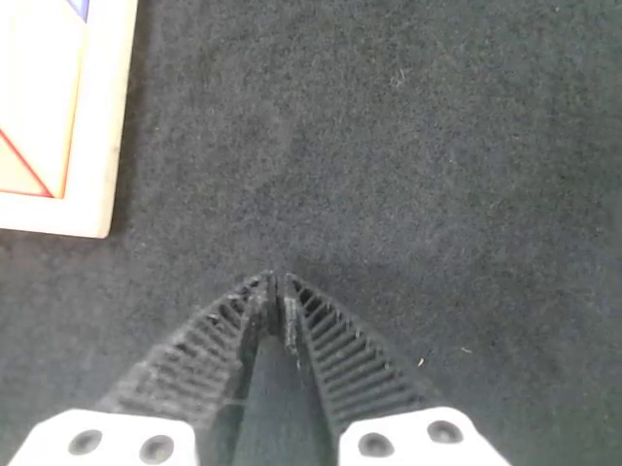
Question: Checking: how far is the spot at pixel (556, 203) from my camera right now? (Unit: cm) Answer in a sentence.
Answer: Measured from the camera, the spot at pixel (556, 203) is 13.7 cm away.

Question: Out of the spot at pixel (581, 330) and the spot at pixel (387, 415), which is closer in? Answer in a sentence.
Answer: For the spot at pixel (581, 330) versus the spot at pixel (387, 415), closer to the camera is the spot at pixel (387, 415).

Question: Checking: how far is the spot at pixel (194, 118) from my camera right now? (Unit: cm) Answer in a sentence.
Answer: Relative to the camera, the spot at pixel (194, 118) sits at a depth of 13.3 cm.

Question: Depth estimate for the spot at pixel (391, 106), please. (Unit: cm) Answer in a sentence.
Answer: Along the camera's viewing axis, the spot at pixel (391, 106) is 13.7 cm out.

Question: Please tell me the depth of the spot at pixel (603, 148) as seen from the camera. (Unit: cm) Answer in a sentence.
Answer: By my estimate, the spot at pixel (603, 148) is 13.9 cm from the camera.

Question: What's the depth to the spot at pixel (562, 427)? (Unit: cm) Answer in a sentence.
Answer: Seen from the camera, the spot at pixel (562, 427) lies at a depth of 13.3 cm.

